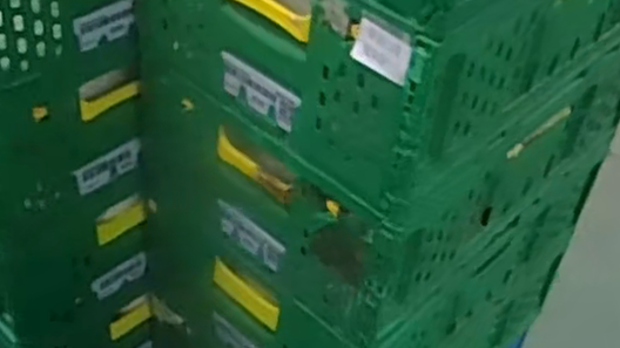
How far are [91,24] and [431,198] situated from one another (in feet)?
1.390

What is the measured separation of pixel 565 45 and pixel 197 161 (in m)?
0.446

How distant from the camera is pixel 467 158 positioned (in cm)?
87.5

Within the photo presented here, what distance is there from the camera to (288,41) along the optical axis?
2.738 ft

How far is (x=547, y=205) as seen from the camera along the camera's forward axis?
4.019ft

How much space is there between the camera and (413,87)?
735 mm

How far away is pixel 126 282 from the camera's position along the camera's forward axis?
49.62 inches

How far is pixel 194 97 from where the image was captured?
978 mm

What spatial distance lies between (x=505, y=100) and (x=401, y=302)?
0.263 meters

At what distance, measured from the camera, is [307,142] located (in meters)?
0.867

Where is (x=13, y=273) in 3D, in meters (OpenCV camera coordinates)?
(-0.376, 0.127, 1.076)

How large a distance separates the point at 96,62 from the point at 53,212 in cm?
20.8

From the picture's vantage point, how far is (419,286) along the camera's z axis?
981 mm

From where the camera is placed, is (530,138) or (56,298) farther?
(56,298)

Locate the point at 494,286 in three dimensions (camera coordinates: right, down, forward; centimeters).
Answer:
(27.2, 16.6, 126.4)

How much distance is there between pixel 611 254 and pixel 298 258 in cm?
142.1

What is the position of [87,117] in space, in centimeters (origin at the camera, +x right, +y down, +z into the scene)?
(-26.6, -6.7, 101.6)

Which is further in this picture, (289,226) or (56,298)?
(56,298)

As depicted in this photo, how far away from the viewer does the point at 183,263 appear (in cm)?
120.5

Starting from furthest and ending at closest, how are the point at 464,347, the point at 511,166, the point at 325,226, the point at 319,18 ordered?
the point at 464,347
the point at 511,166
the point at 325,226
the point at 319,18

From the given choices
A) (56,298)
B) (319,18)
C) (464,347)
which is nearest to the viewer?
(319,18)

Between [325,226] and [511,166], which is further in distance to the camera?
[511,166]

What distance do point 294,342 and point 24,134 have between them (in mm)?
418
